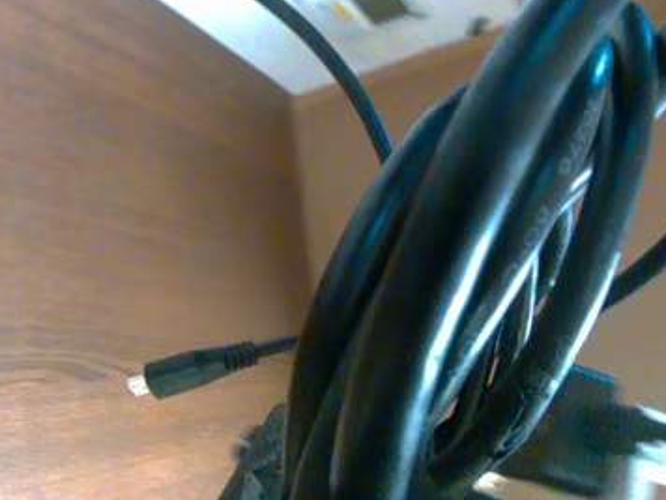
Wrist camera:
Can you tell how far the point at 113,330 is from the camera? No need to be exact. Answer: Looks like 54 centimetres.
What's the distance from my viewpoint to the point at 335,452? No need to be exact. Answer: 7 centimetres, roughly.
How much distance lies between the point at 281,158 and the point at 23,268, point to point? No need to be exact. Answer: approx 48 centimetres
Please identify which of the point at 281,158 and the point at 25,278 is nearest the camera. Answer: The point at 25,278 is nearer the lens.
